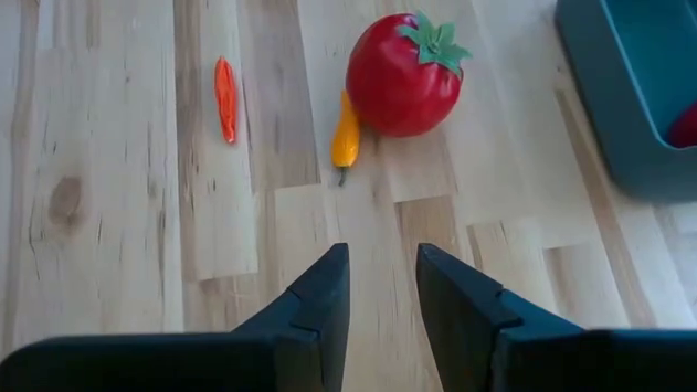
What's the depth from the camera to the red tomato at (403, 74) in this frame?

around 0.186 m

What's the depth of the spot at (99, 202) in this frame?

around 0.217 m

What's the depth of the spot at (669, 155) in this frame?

around 0.190 m

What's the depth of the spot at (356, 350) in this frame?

around 0.206 m

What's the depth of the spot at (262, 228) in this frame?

around 0.220 m

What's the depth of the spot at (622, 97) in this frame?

around 0.216 m

